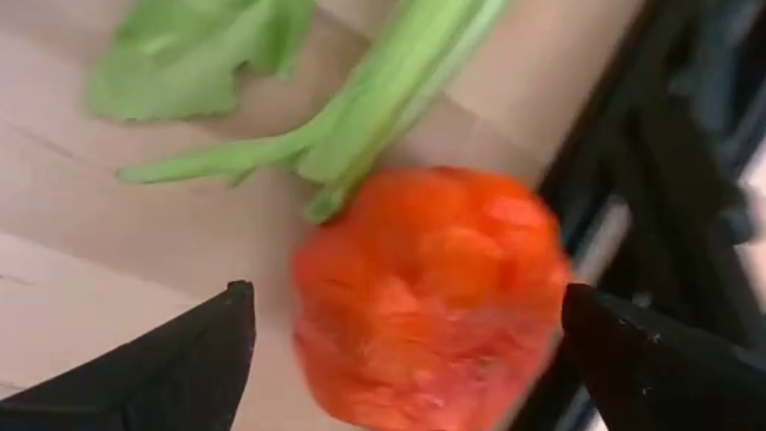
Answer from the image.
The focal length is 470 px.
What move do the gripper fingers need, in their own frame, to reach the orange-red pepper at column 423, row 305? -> right by 0.1 cm, then down by 0.4 cm, then forward by 0.4 cm
